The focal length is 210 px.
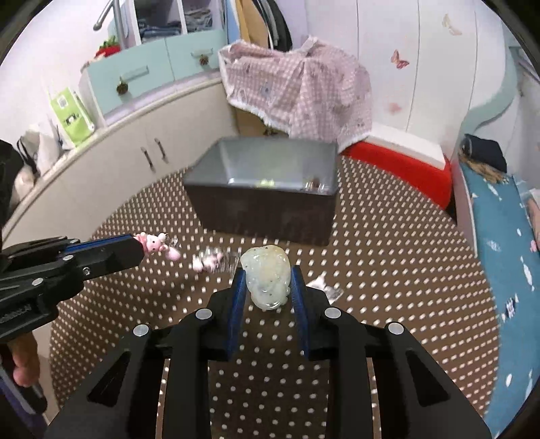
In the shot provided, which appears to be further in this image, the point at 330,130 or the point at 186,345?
the point at 330,130

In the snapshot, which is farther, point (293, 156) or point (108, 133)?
point (108, 133)

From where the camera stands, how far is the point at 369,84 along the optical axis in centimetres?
94.9

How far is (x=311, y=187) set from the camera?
0.847 ft

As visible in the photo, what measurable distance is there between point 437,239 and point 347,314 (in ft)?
0.654

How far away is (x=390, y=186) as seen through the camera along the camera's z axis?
0.823ft

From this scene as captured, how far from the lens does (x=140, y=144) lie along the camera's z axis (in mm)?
675

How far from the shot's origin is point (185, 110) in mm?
773

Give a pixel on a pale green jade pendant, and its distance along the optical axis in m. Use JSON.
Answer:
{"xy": [268, 277], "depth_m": 0.120}

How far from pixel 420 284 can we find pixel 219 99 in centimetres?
106.0

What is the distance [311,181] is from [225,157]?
0.115 m

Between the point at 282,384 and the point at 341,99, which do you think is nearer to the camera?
the point at 282,384

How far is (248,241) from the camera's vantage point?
0.217 meters

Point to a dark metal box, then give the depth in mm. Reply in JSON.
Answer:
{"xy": [267, 199], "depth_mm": 174}

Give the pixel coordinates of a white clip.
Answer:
[324,287]

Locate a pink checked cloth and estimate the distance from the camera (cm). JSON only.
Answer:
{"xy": [297, 88], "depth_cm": 66.2}

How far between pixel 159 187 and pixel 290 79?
0.652 m

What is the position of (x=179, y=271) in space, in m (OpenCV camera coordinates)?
(-0.089, 0.047, 0.200)

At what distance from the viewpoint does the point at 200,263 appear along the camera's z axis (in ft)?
0.639

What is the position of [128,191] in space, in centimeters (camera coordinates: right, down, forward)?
(-55.5, -13.9, 70.6)

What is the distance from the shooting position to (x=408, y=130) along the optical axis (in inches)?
42.41

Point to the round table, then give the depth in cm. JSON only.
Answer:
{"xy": [388, 270], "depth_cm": 17.2}

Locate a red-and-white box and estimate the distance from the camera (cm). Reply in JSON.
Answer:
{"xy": [398, 162], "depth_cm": 98.2}
